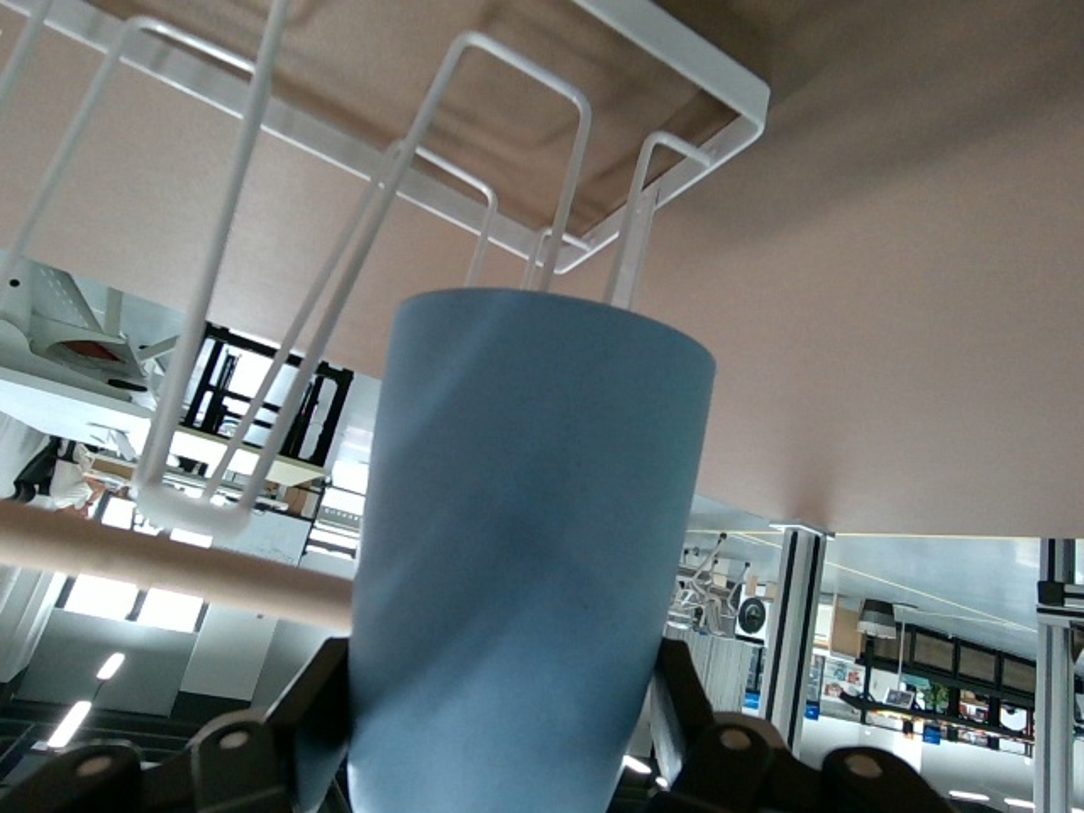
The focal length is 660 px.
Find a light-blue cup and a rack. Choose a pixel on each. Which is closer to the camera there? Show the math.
Light-blue cup: pixel (524, 559), depth ≈ 11.7 cm
Rack: pixel (669, 48), depth ≈ 17.2 cm
Compare the depths: 11.7 < 17.2
Closer: light-blue cup
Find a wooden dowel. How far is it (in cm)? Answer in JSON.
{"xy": [168, 569], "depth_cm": 15.4}
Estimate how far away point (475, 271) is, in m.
0.290
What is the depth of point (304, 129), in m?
0.250
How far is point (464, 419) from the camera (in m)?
0.118
